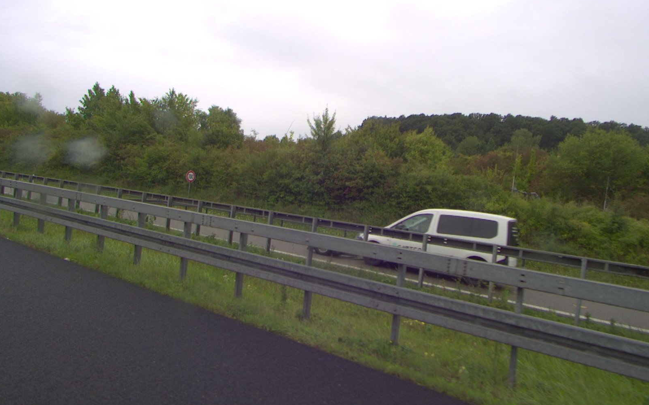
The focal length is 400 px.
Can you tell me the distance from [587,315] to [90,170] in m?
44.9

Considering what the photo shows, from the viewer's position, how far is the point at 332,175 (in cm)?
2495

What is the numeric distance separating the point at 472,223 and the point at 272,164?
65.3ft

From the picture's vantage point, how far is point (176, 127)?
3958 cm

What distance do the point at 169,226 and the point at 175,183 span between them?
2324 centimetres

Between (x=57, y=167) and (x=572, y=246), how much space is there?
5023 cm

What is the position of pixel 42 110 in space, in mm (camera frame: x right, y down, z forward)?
(-44615, -13969, 63963)

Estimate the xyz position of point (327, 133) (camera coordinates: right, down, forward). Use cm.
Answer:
(18, -437, 2649)

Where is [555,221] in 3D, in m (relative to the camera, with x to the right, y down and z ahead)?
(10.70, 0.85, 18.53)

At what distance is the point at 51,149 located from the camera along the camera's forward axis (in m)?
43.0

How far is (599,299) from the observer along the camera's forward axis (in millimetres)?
3712

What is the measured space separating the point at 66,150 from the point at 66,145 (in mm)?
734

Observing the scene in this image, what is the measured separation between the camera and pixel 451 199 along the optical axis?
21.5 meters

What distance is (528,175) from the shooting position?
173ft

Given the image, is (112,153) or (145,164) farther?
(112,153)

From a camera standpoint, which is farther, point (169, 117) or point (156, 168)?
point (169, 117)

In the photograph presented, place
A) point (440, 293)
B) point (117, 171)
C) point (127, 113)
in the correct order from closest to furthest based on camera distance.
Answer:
point (440, 293)
point (117, 171)
point (127, 113)

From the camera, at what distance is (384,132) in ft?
90.8

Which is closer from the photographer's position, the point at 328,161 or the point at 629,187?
the point at 328,161

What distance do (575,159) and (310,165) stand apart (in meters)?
33.9

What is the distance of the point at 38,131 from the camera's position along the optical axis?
49.4m

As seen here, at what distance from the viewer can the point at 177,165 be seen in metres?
33.4

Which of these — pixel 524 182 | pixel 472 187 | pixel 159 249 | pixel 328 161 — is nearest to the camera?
pixel 159 249
